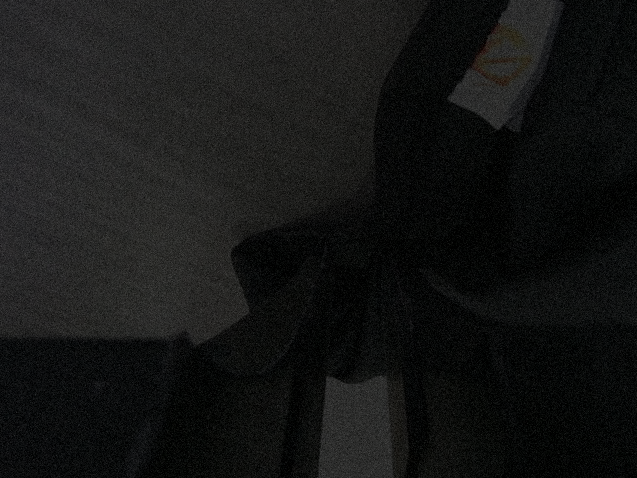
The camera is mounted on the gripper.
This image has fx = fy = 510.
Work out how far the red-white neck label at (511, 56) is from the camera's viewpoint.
The red-white neck label at (511, 56) sits about 0.110 m away.
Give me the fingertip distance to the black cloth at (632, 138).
I estimate 0.077 m.
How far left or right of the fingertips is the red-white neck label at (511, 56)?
I'd say 0.033 m right.
